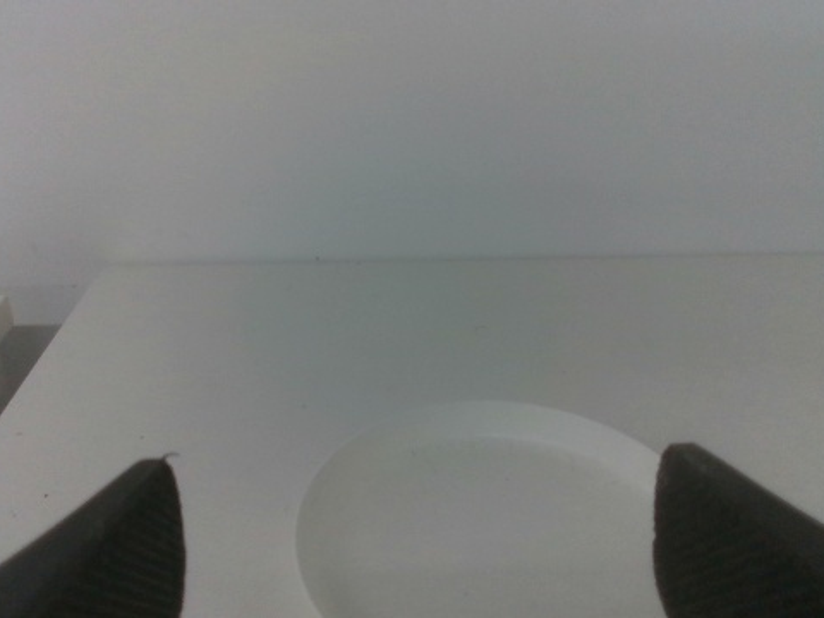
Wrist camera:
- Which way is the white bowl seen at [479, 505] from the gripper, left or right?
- right
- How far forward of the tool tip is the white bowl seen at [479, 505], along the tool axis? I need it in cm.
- 22.3 centimeters
